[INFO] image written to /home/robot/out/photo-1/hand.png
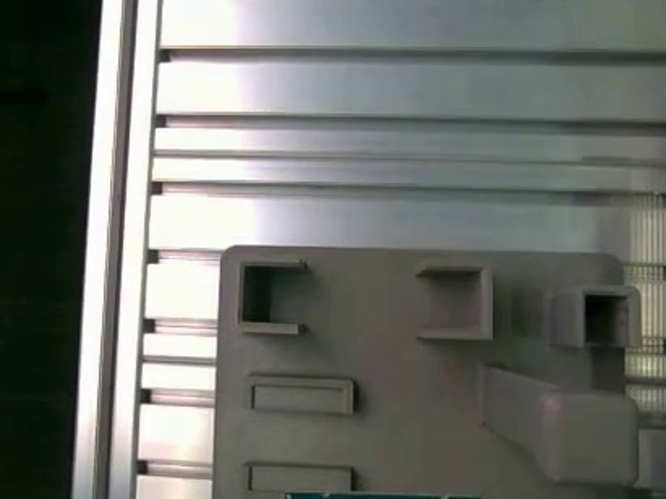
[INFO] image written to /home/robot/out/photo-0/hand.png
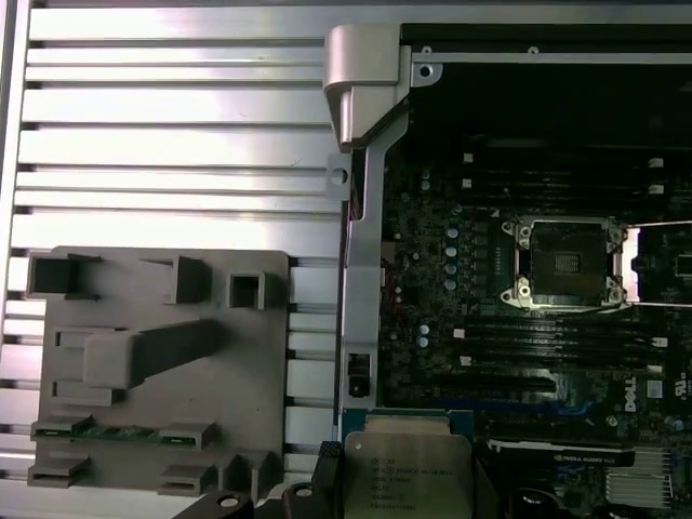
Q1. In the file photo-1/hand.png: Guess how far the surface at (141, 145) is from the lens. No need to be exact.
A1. 37 cm

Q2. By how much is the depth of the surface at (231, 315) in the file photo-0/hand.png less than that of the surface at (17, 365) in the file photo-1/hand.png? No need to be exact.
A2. 80 cm

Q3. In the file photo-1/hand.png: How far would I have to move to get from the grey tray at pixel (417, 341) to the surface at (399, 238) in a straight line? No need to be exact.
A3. 6 cm

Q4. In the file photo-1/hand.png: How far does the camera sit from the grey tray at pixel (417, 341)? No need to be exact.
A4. 35 cm

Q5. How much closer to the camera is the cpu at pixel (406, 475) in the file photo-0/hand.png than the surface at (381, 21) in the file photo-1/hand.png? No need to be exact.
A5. 24 cm

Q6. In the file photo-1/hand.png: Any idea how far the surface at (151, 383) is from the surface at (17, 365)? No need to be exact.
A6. 96 cm

